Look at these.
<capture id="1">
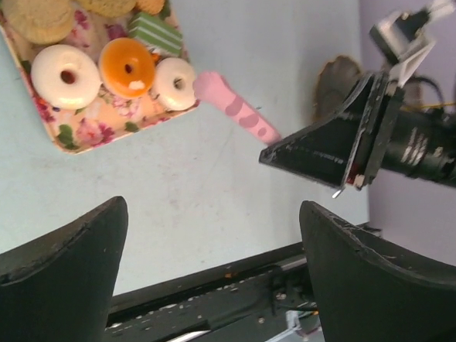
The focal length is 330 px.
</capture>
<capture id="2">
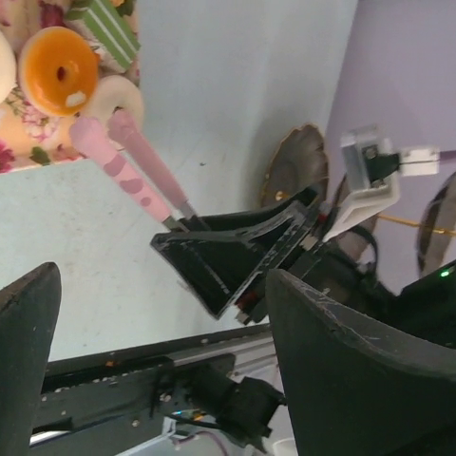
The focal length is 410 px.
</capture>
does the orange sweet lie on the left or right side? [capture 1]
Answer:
left
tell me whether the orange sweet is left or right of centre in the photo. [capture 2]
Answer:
left
